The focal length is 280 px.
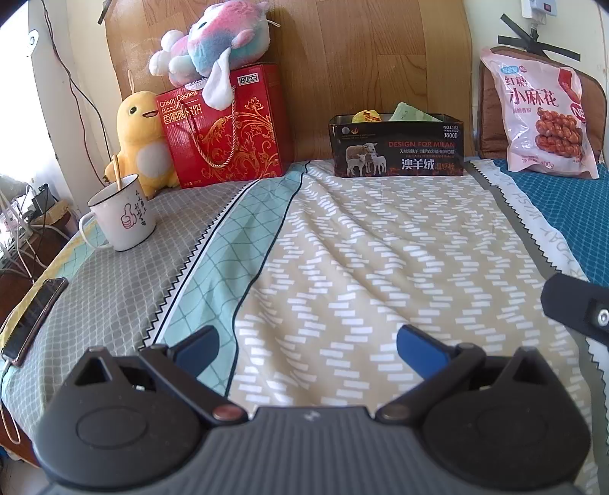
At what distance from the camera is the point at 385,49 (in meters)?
0.379

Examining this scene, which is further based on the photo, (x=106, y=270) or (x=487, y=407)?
(x=106, y=270)

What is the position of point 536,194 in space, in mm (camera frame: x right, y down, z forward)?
(311, -91, 293)

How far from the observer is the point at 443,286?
208 millimetres

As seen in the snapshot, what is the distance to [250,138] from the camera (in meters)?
0.429

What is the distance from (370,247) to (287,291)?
86 millimetres

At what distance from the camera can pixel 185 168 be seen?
47.1cm

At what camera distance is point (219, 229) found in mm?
327

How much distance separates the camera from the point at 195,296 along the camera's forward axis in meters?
0.242

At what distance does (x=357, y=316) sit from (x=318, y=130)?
0.421m

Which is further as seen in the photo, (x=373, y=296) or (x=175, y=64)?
(x=175, y=64)

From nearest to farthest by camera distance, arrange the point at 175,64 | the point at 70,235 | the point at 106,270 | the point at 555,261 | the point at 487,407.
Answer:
the point at 487,407 < the point at 555,261 < the point at 106,270 < the point at 175,64 < the point at 70,235

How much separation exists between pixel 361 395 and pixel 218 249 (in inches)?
7.89

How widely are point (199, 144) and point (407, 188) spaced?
351mm

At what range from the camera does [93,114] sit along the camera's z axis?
51.5cm

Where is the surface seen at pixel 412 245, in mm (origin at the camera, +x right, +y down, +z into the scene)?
(93, -13, 250)

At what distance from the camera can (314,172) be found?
17.30 inches

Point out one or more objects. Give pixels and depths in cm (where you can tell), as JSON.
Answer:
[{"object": "white mug", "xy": [121, 213], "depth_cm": 31.6}, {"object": "black box", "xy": [398, 148], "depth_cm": 37.3}, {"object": "green packet", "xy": [409, 112], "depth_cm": 37.1}, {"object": "red biscuit gift bag", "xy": [224, 129], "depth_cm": 42.0}, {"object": "yellow duck plush", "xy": [138, 137], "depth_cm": 41.3}, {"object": "phone", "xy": [34, 314]}]
